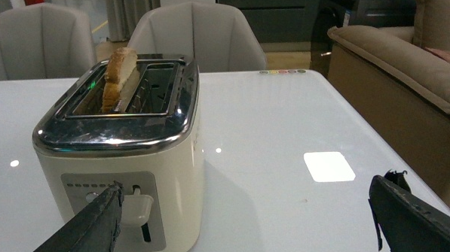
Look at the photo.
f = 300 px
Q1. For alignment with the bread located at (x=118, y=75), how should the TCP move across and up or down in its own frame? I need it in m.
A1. It's 0.11 m to the left and 0.06 m down.

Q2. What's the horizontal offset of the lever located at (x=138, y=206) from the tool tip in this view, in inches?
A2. 3 in to the left, more or less.

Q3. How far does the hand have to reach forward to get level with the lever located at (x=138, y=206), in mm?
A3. Estimated 109 mm.

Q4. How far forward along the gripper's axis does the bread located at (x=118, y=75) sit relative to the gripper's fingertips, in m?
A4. Something like 0.24 m.

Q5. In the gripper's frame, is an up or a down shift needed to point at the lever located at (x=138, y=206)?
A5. Move the gripper down.

